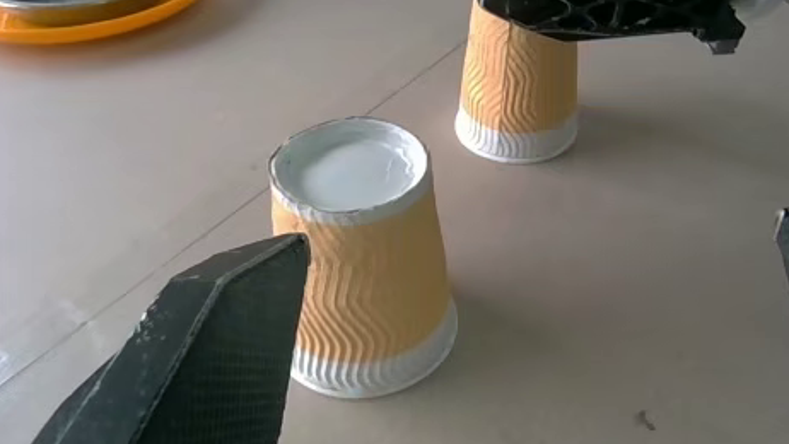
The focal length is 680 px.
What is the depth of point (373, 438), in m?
0.23
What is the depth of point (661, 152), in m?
0.37
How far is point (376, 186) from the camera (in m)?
0.22
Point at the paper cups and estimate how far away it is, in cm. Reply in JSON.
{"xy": [361, 263], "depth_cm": 22.2}
